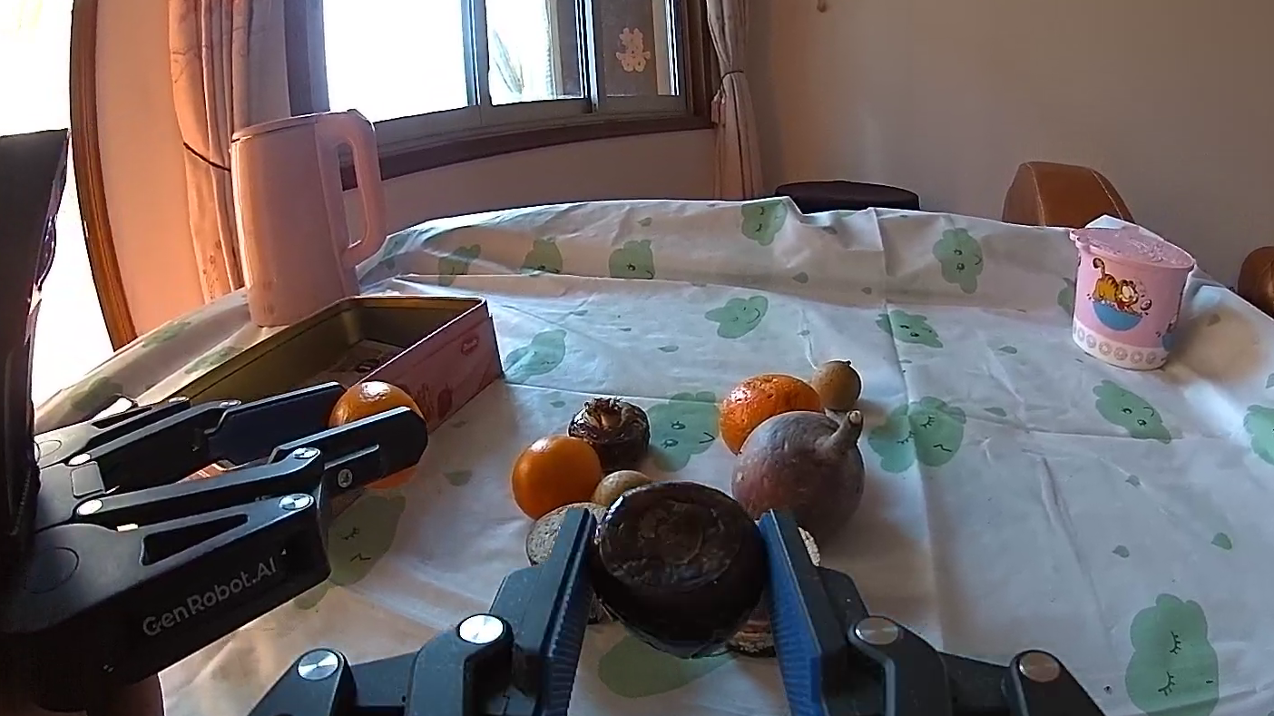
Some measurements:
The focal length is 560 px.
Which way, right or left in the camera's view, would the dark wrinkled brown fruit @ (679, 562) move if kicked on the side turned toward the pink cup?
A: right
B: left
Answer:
B: left
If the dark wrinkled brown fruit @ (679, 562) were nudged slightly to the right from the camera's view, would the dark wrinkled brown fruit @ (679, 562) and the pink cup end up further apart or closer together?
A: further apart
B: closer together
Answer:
B: closer together
